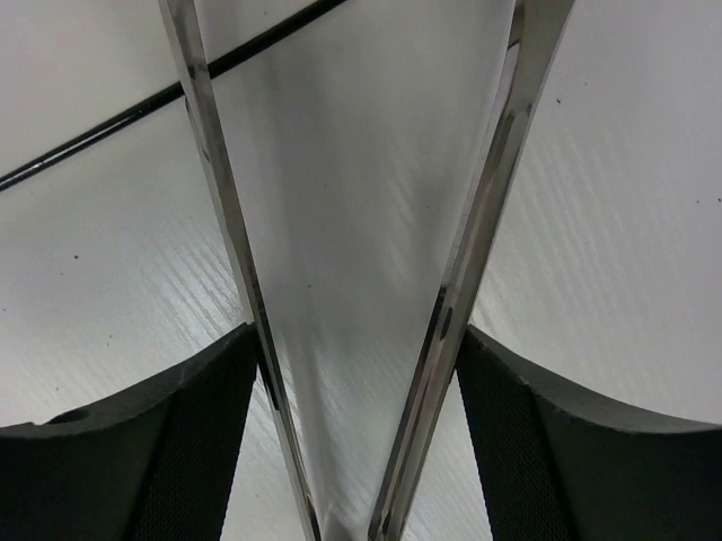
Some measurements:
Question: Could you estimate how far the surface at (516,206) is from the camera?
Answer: About 5.7 inches

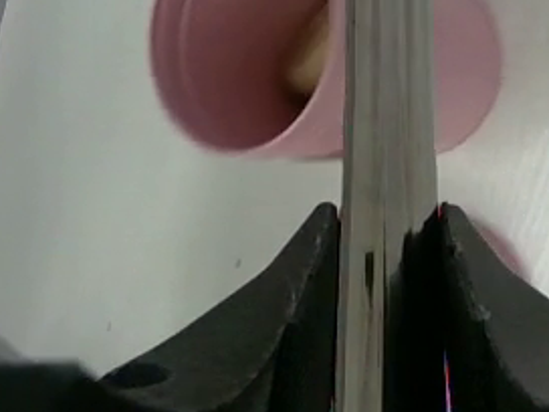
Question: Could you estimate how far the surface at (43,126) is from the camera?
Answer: About 26.0 inches

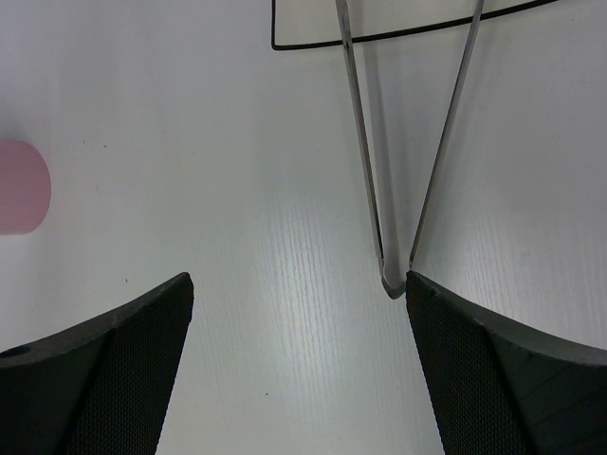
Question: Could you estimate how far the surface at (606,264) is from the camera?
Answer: About 9.5 inches

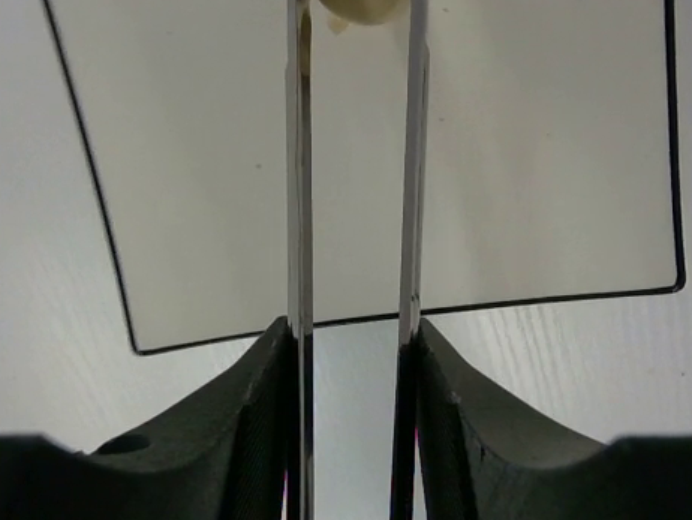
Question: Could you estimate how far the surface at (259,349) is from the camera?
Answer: About 4.8 inches

